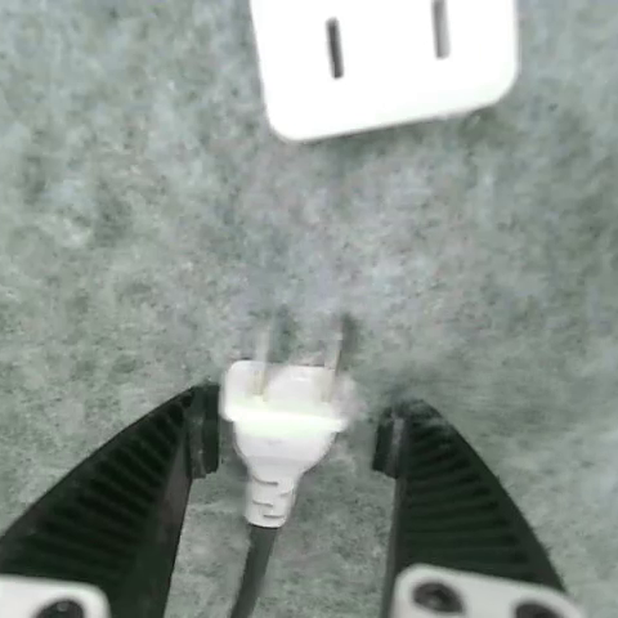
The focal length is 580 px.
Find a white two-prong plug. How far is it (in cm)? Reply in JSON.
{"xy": [287, 411], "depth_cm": 12.4}
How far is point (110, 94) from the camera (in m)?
0.105
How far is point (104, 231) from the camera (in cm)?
11.6
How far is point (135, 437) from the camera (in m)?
0.112
